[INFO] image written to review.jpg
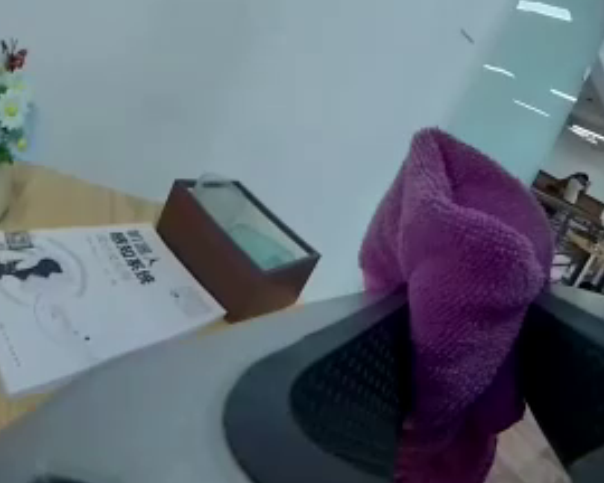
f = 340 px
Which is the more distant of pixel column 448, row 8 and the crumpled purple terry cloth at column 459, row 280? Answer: pixel column 448, row 8
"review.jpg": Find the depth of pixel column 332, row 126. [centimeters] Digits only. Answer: 98
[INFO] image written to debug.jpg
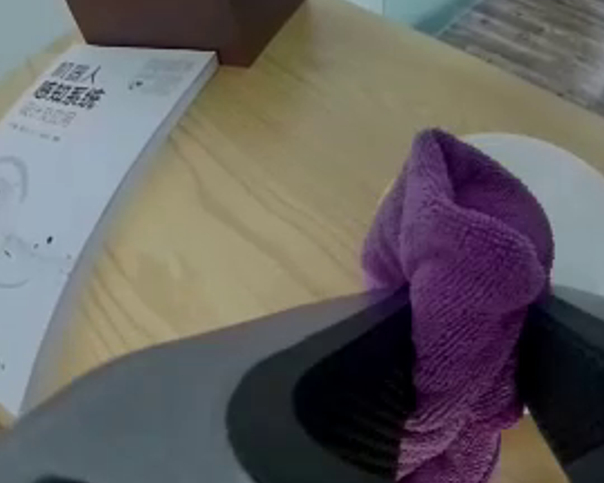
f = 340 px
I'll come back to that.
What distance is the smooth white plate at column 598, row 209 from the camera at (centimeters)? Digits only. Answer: 15
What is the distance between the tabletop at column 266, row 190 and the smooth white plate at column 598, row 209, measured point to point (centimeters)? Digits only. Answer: 20
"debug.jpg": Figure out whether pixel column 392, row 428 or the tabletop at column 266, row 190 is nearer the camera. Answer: pixel column 392, row 428
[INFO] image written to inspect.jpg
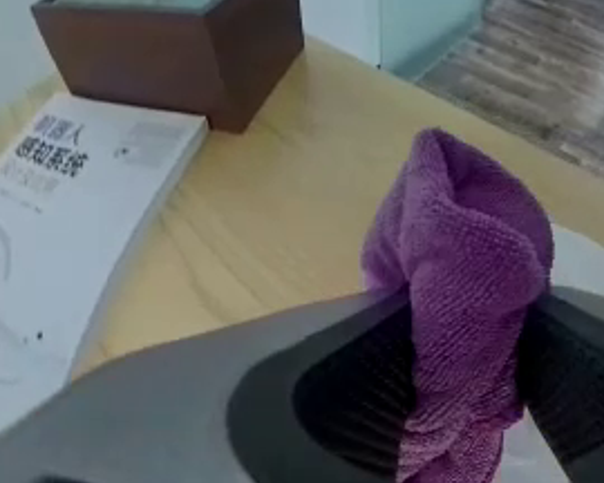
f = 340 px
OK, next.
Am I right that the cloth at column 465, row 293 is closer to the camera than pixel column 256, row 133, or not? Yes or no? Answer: Yes.
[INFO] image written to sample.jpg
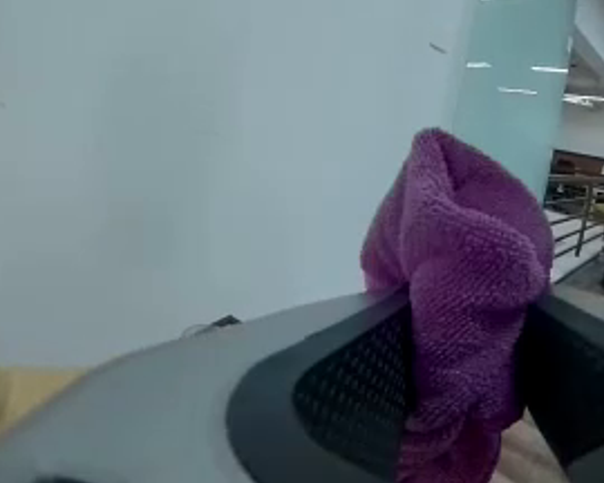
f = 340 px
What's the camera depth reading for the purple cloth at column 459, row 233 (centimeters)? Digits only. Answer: 8
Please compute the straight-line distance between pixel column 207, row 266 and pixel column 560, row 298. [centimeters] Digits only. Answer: 84
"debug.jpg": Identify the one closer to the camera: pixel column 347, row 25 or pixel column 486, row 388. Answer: pixel column 486, row 388
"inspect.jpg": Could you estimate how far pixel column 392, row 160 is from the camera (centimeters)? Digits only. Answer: 23
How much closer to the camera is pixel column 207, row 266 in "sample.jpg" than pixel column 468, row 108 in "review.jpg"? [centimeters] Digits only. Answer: 22
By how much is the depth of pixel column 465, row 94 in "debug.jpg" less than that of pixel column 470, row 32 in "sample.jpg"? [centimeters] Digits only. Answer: 68
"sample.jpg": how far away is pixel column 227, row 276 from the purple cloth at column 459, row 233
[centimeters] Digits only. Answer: 85
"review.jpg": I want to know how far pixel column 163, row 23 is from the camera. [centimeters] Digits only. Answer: 70
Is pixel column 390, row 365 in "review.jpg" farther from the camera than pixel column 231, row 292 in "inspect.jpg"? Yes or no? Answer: No.
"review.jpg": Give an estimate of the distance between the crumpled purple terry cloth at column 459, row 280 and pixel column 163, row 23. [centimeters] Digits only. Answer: 86
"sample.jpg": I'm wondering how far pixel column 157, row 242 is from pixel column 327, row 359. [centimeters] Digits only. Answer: 79
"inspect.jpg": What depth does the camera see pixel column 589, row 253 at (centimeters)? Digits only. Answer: 15
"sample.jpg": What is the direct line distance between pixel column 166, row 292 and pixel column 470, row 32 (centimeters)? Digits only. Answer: 116
